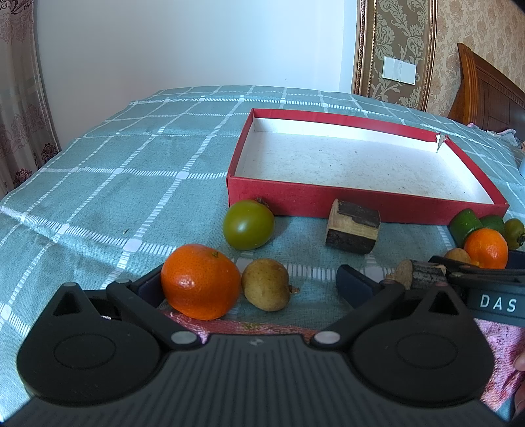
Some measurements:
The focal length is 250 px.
**What displacement of the red box near (298, 160), in camera-frame left/right, up/down and forward/back, would make it coincide with the green tomato near (248, 221)? Give it in cm. Roughly is fine. Positive means right and up and forward. Format: JSON**
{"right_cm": -5, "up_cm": -6, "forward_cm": -11}

**With the gripper fingers opening to 1 centimetre, is the small brown fruit near (265, 278) narrow enough to fit between them? Format: JSON**
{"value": false}

**Is the green tomato near (248, 221) narrow enough to be grasped by fingers that can open only to 5 centimetres? Format: JSON**
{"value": true}

**In camera depth, does carrying the small brown fruit near (265, 278) to the red box near (298, 160) take it farther from the lens or closer to the lens? Format: JSON**
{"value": "farther"}

**To be placed on the small brown fruit near (265, 278), does the red box near (298, 160) have to go down or up in the frame? Format: JSON**
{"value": "down"}

